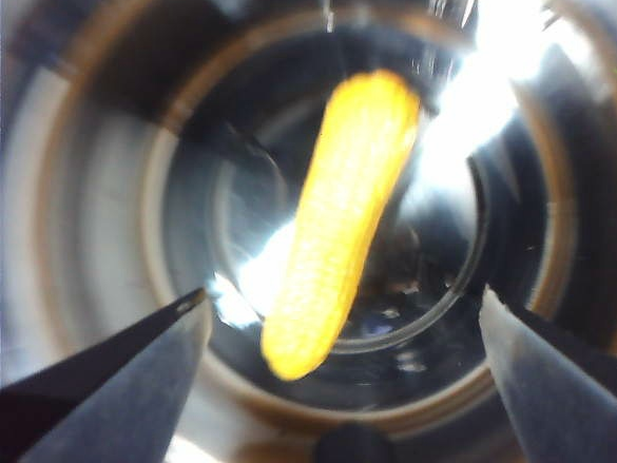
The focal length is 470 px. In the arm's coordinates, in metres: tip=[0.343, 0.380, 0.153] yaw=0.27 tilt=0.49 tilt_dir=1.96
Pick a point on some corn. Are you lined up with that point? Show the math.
Corn: at (340, 222)
Where the gripper would land: (352, 290)
Error right in the image ≈ -0.005 m
Error up in the image ≈ 0.026 m
Image right, in the arm's axes = (cos(yaw), sin(yaw)) = (cos(0.27), sin(0.27)) = (0.964, 0.267)
Image up, in the arm's axes = (-sin(yaw), cos(yaw)) = (-0.267, 0.964)
Move = error right * image right + error up * image up = -0.005 * (0.964, 0.267) + 0.026 * (-0.267, 0.964) = (-0.012, 0.024) m
New position = tip + move = (0.343, 0.380) + (-0.012, 0.024) = (0.331, 0.404) m
Length of the move = sqrt((-0.012)^2 + 0.024^2) = 0.027 m
Lined up (within 0.02 m)? 0.027 >= 0.02, so no
